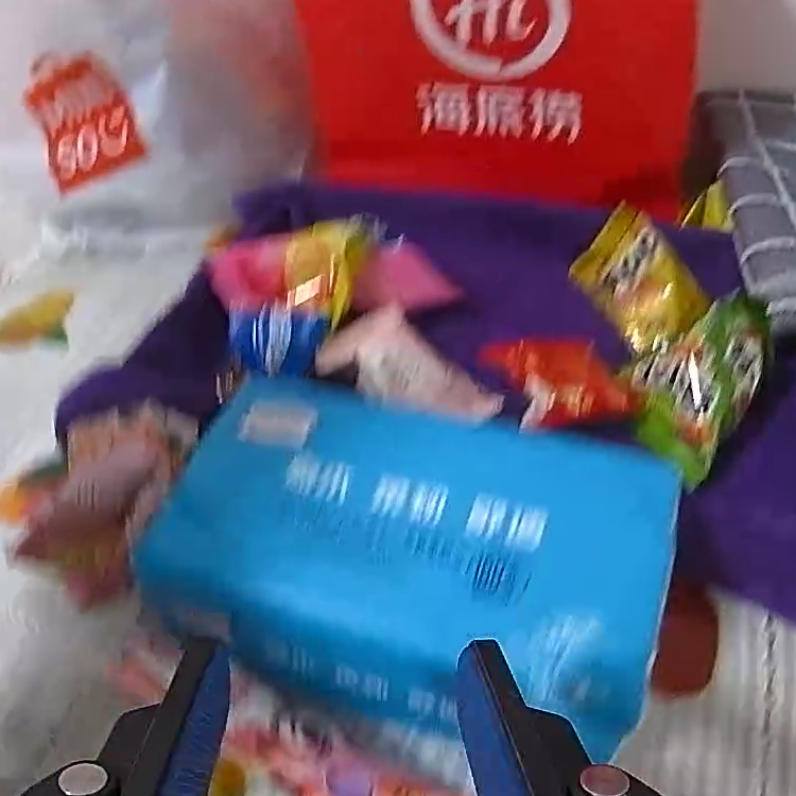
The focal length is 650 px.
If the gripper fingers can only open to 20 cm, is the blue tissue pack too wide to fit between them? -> No
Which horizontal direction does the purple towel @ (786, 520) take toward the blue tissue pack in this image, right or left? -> left
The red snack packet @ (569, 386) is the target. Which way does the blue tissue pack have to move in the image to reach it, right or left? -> right
